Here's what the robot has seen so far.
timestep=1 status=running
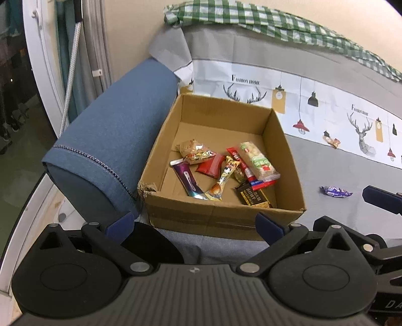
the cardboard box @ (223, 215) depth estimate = 11.3 inches.
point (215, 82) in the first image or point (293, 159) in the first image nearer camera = Point (293, 159) in the first image.
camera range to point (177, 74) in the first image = 24.0 inches.
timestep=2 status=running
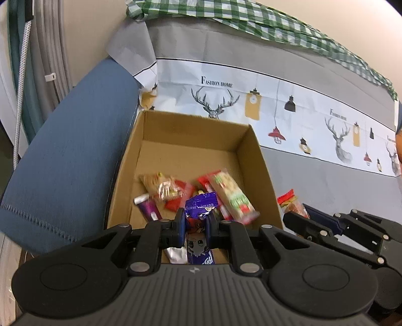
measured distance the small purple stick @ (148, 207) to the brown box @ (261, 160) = 9.9 inches.
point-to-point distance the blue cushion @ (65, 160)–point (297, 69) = 31.4 inches.
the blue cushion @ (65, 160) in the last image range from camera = 10.0 inches.
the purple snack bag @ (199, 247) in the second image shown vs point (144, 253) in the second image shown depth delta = 2.2 inches.
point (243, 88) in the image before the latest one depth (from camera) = 27.5 inches.
